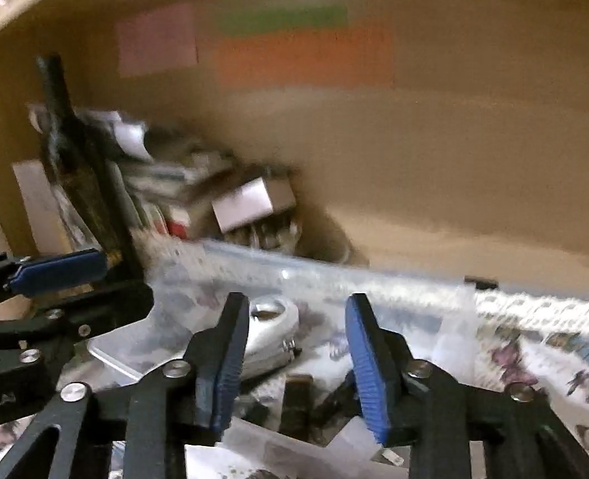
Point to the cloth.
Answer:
[584, 381]

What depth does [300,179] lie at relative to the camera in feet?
1.34

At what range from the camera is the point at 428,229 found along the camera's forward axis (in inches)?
14.85

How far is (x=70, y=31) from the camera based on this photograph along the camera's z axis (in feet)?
1.23

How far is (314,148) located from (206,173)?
12.5 cm

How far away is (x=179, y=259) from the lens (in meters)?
0.39

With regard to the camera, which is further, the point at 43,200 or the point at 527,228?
the point at 43,200

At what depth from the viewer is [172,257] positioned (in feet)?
1.28

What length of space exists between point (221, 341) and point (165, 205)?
12.00 inches

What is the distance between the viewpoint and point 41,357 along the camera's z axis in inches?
2.96

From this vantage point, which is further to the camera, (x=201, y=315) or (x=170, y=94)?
(x=170, y=94)

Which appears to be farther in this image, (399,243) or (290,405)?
(399,243)

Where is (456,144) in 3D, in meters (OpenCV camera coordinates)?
(0.167, -0.096, 0.317)

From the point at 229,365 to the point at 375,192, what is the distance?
32.9 cm

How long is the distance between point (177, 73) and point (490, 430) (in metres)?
0.46

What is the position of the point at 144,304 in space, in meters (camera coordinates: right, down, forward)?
(-0.066, 0.029, 0.141)

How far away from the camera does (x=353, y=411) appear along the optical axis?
23.0cm

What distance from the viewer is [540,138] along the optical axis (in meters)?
0.27
